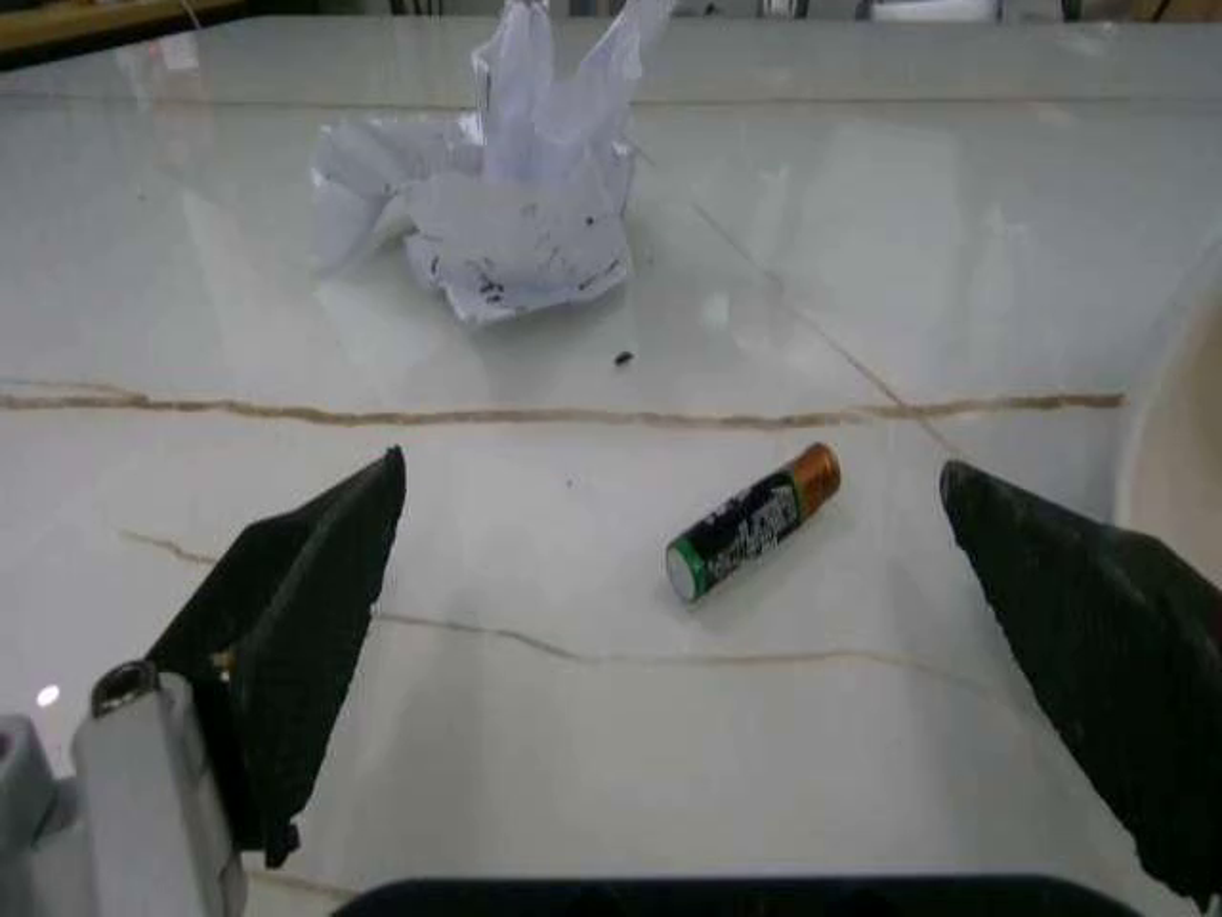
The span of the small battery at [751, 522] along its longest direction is 46 mm.
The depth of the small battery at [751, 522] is 132 mm.
